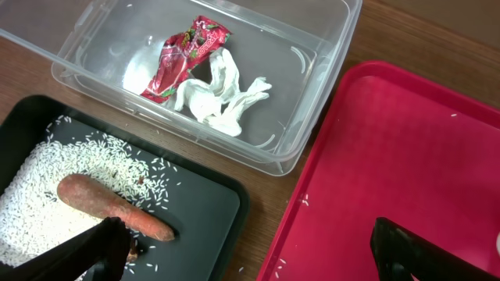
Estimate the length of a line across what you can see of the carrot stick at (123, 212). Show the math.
Physical span ≈ 12.9 cm
Edge pixels: (60, 181), (174, 238)
Span in pixels = √((174 − 60)² + (238 − 181)²) = 127 px
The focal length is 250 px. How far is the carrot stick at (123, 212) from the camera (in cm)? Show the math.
Depth = focal length × physical span / span in pixels = 250 × 12.9 / 127 = 25.4 cm
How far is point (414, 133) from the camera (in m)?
0.311
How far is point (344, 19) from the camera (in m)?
0.239
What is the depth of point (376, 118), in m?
0.314
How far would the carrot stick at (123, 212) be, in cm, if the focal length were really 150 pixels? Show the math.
Depth = focal length × physical span / span in pixels = 150 × 12.9 / 127 = 15.2 cm
